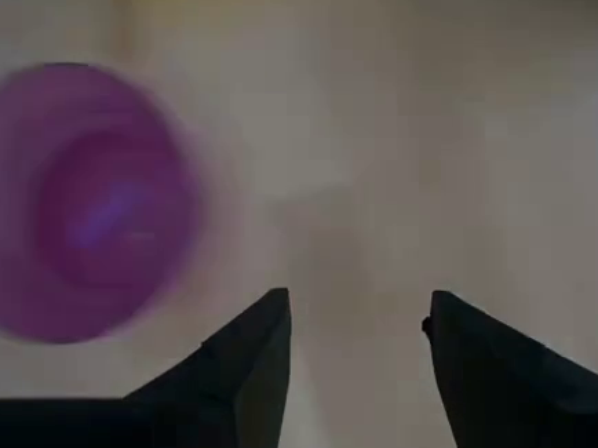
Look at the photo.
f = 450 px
tool tip to the purple bowl at (68, 196) along axis: 12.5 centimetres
the purple bowl at (68, 196) offset left or right: left 13.6 centimetres
